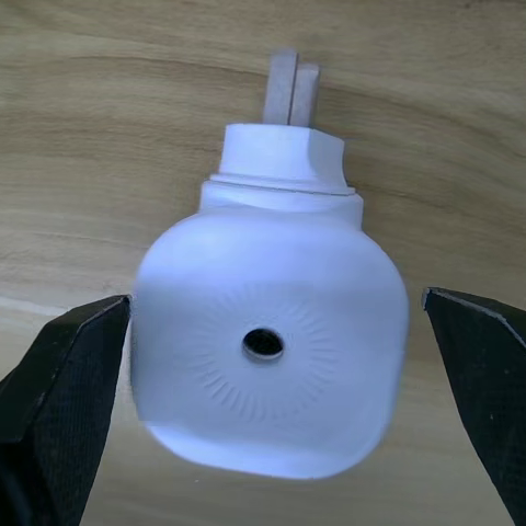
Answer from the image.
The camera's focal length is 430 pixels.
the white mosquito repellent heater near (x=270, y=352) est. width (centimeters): 5.0
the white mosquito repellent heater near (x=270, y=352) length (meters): 0.095
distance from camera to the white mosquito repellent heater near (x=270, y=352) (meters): 0.087
